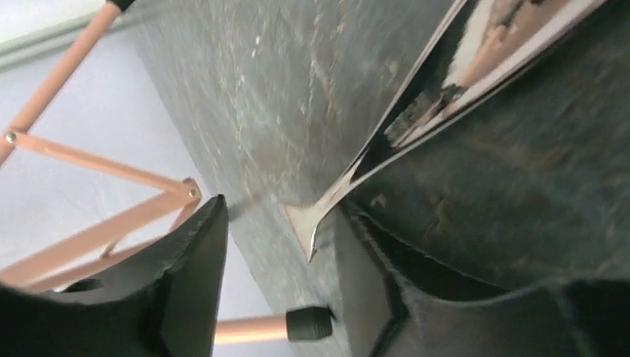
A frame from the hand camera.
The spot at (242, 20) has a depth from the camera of 15.6 centimeters.
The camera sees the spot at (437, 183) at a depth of 9.7 centimeters.
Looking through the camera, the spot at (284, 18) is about 12.5 centimeters away.
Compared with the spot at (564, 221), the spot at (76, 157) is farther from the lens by 24.8 centimeters.
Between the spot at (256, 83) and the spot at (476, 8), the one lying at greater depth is the spot at (256, 83).
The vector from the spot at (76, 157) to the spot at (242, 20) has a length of 23.3 centimeters.
